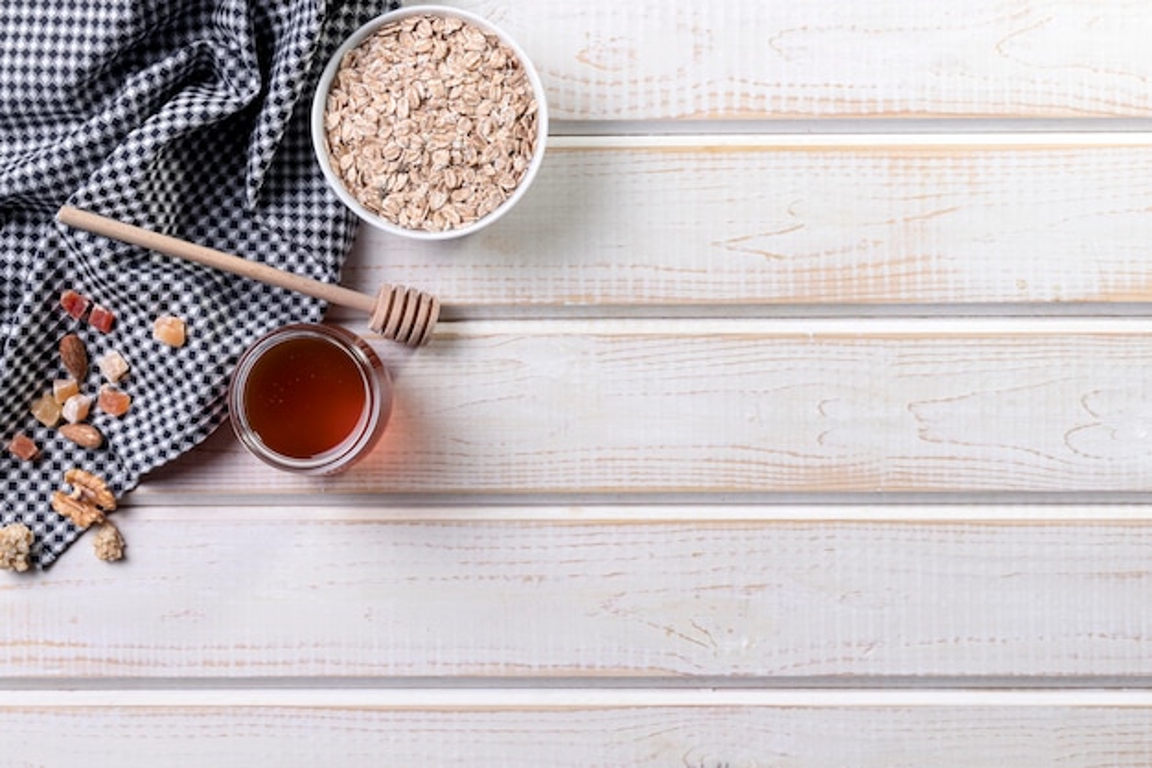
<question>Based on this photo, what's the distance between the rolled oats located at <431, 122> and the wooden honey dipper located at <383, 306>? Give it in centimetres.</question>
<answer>8.0</answer>
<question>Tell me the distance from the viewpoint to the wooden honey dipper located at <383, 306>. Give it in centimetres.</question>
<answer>76.6</answer>
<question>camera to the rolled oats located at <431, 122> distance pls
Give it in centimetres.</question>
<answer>75.6</answer>
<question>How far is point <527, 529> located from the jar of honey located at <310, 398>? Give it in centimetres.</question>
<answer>11.4</answer>
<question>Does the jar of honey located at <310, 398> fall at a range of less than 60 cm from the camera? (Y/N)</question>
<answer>N.</answer>
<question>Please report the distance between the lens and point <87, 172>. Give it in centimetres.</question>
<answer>78.1</answer>
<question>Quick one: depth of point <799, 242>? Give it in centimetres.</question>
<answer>79.7</answer>
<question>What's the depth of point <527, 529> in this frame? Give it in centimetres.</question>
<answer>80.2</answer>
